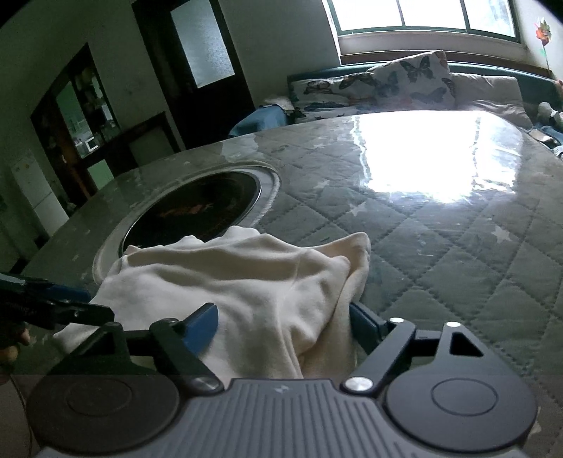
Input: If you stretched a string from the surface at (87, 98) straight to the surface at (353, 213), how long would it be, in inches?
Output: 137.1 inches
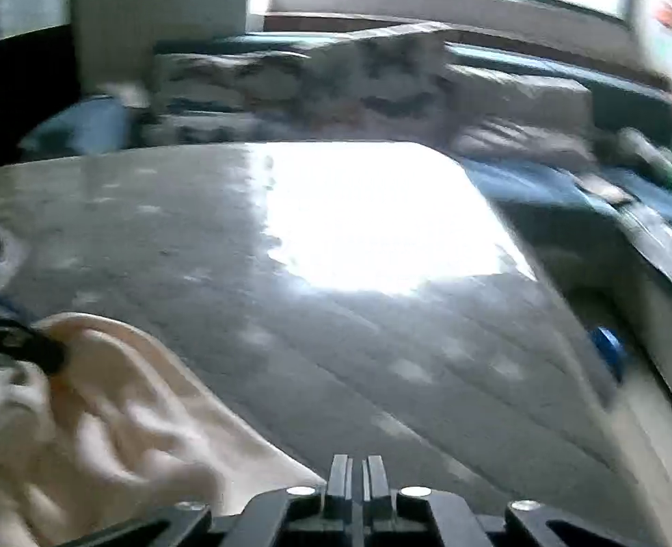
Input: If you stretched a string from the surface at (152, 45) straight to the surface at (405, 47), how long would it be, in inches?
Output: 40.0 inches
